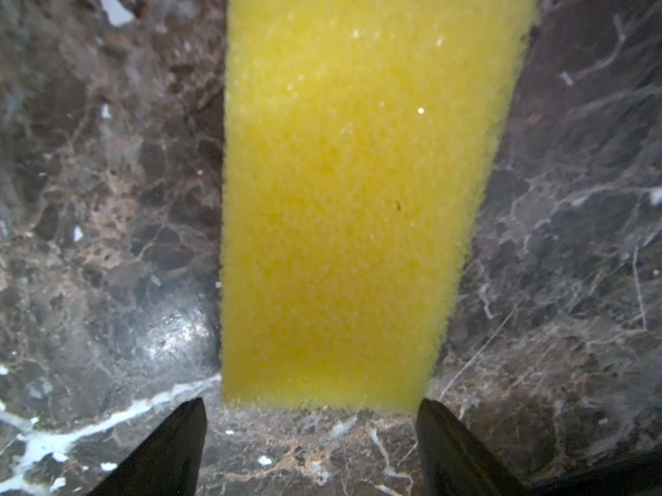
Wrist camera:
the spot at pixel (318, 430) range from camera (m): 0.122
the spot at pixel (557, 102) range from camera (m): 0.098
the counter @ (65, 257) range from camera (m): 0.086
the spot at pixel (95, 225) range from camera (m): 0.085
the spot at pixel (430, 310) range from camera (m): 0.111
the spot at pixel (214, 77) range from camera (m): 0.080
